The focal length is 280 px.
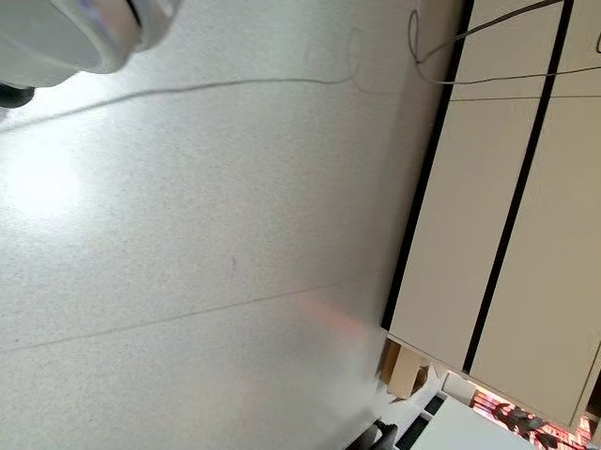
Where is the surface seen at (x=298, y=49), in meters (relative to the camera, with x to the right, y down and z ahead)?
(0.044, -0.348, 0.540)

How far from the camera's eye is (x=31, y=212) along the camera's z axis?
0.378 metres

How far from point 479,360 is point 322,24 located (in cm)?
104.1

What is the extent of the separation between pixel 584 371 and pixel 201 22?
122.2 cm

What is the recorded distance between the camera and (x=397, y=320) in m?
1.036

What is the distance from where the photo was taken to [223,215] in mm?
575

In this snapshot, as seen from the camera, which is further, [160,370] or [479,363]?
[479,363]

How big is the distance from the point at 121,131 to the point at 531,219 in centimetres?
105.4

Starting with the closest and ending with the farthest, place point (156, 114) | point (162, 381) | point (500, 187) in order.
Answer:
1. point (156, 114)
2. point (162, 381)
3. point (500, 187)

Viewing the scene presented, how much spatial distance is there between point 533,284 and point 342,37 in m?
0.855

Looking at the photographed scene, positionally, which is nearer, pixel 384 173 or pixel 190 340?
pixel 190 340

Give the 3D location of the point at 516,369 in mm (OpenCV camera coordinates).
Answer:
(715, 418, 818)

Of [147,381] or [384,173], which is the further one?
[384,173]

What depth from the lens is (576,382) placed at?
73.8 centimetres

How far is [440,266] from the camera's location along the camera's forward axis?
3.124 feet

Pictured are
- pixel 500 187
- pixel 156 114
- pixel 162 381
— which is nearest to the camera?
pixel 156 114

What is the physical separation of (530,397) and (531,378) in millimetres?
61

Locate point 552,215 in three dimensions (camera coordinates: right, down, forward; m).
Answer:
(0.781, -0.039, 0.778)

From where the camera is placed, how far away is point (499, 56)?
0.865 metres

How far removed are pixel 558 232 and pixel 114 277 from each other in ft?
3.634

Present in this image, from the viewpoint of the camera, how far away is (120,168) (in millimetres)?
427

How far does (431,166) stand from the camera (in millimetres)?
980

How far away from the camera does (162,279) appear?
1.778ft
